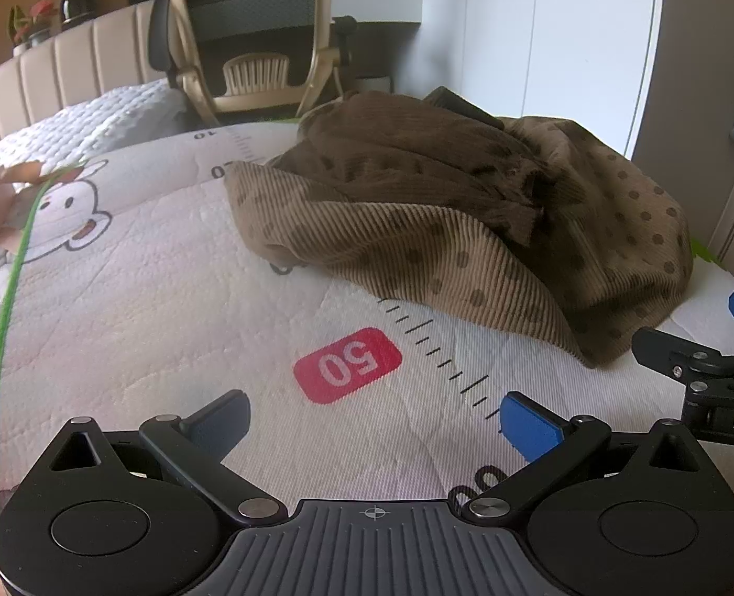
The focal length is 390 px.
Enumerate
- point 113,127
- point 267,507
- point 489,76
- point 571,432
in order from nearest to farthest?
point 267,507, point 571,432, point 113,127, point 489,76

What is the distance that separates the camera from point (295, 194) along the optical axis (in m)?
0.216

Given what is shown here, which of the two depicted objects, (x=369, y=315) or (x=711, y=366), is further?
(x=369, y=315)

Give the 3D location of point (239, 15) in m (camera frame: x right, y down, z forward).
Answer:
(-0.382, -0.833, 0.887)

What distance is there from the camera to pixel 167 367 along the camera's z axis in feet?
0.667

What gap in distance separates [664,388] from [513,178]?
0.506 ft

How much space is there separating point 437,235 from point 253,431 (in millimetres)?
135

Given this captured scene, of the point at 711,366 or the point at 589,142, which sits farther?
the point at 589,142

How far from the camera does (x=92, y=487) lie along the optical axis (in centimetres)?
5.6

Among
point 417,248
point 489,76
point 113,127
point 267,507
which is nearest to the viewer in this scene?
point 267,507

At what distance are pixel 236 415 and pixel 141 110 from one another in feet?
3.068

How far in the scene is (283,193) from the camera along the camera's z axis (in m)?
0.222

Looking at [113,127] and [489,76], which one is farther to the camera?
[489,76]

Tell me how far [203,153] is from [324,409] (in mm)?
364

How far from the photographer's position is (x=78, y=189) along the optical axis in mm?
374

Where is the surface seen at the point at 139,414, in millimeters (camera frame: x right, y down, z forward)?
(-123, 62, 179)

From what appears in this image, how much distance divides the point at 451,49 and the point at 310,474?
148.0 centimetres

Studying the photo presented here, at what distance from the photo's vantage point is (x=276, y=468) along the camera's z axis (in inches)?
6.38

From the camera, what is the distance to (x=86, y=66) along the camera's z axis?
100.9 cm

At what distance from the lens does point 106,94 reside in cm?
106.4

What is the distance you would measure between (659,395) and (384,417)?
16.2 centimetres

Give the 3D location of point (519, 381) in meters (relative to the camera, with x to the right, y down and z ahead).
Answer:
(0.081, 0.044, 0.193)

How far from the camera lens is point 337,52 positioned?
3.377 feet
